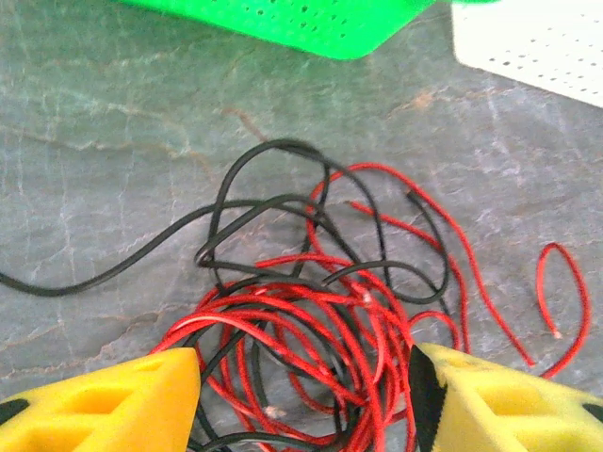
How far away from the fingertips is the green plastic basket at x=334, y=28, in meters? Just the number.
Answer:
0.165
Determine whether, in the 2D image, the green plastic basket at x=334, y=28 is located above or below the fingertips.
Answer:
above
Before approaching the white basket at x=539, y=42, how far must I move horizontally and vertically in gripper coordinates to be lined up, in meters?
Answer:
right: 0.139 / up: 0.075
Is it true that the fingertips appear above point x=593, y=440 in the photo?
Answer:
yes
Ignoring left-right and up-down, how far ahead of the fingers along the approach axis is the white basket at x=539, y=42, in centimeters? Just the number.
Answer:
17.6
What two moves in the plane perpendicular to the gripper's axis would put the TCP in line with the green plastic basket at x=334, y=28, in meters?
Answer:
right: 0.015 / up: 0.081
